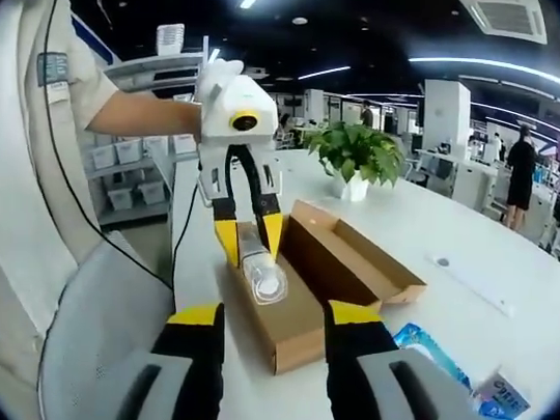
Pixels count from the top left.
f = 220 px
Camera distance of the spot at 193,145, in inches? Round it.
Its depth is about 87 inches.
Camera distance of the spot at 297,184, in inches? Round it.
Its depth is about 39 inches.
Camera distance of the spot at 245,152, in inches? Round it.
Its depth is about 9 inches.
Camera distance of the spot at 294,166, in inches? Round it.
Its depth is about 53 inches.
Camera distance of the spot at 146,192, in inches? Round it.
Its depth is about 91 inches.
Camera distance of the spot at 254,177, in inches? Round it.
Its depth is about 9 inches.
